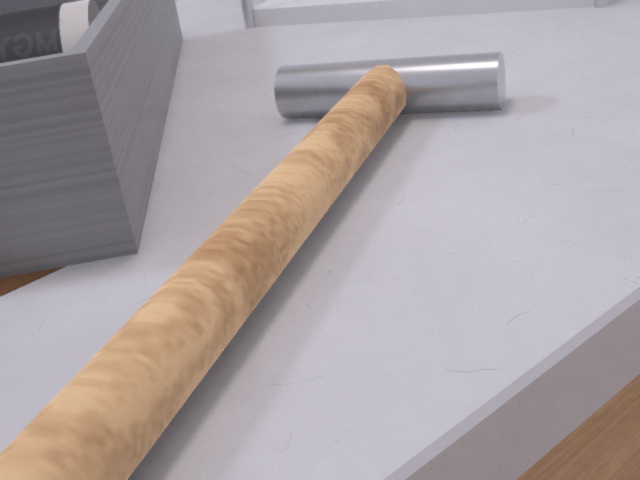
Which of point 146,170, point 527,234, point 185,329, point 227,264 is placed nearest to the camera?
point 185,329

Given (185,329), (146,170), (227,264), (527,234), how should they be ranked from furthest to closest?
(146,170) > (527,234) > (227,264) > (185,329)

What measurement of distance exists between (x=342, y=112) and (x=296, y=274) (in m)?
0.096

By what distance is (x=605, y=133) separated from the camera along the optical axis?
36.1 centimetres

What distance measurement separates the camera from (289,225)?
0.277 meters

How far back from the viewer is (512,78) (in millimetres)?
454

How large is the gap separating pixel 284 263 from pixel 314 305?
1.8 centimetres

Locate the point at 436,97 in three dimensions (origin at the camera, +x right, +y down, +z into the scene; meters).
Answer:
(0.055, -0.067, 0.406)

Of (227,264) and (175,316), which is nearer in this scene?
(175,316)

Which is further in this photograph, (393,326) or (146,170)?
(146,170)

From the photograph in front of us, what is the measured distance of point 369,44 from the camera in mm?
573

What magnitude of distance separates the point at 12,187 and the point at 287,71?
0.171 m

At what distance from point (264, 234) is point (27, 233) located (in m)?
0.100

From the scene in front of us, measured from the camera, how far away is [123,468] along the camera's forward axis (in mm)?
188

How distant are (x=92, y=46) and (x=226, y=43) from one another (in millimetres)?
351

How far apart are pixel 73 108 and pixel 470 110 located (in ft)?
0.640

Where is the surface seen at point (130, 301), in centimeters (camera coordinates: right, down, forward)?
(-6.2, 2.0, 28.6)

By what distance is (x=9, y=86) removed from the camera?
11.40 inches

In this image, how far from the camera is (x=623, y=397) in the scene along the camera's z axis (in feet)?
4.867

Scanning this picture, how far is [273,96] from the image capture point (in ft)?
1.608

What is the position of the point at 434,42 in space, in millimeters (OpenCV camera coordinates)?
(73, -126, 551)

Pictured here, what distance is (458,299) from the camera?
10.07 inches
